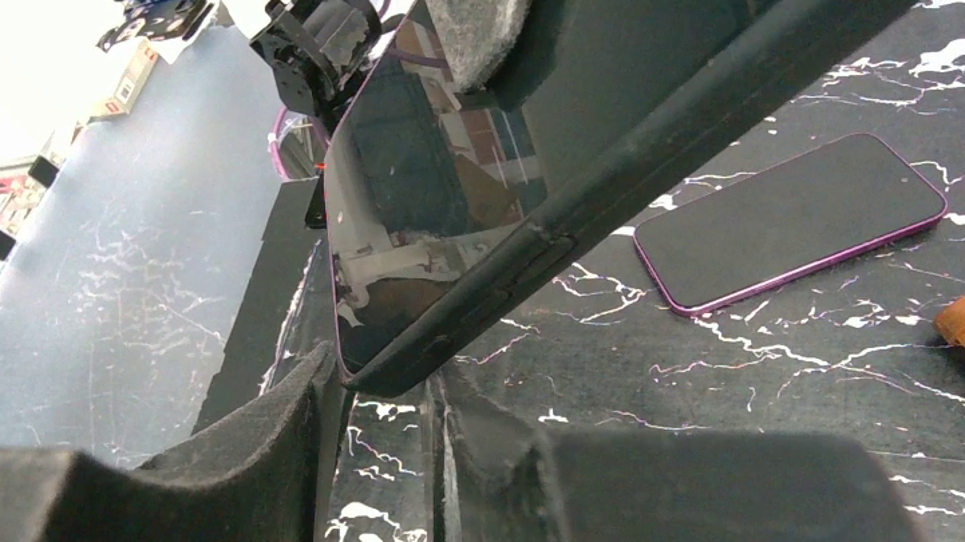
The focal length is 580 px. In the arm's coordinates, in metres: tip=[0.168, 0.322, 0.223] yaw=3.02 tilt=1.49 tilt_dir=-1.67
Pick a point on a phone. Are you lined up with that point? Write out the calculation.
Phone: at (843, 198)
Spot straight below the gripper: (378, 352)
Offset right in the image ~ 0.200 m
Offset up in the image ~ 0.149 m
Image right, in the arm's axes = (cos(yaw), sin(yaw)) = (cos(3.02), sin(3.02)) = (-0.993, 0.121)
Image up, in the arm's axes = (-sin(yaw), cos(yaw)) = (-0.121, -0.993)
Move = offset right * image right + offset up * image up = 0.200 * (-0.993, 0.121) + 0.149 * (-0.121, -0.993) = (-0.217, -0.124) m
New position = tip + move = (0.168, 0.322) + (-0.217, -0.124) = (-0.049, 0.198) m
Distance to move = sqrt((-0.217)**2 + (-0.124)**2) = 0.250 m
Lined up (within 0.02 m)? 0.250 >= 0.02, so no
